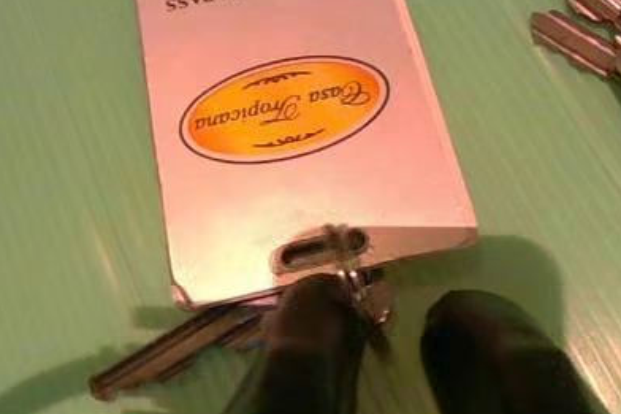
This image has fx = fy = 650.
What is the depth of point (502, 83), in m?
0.13
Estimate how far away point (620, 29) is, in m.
0.13
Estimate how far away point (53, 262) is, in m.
0.13
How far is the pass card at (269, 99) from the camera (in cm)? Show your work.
True size ≈ 5.3 cm
Edges: (152, 129), (423, 62)
Apparent size = sqrt((423 - 152)^2 + (129 - 62)^2) = 279 px
Depth = focal length * true size / apparent size = 650 * 5.3 / 279 = 12.3 cm
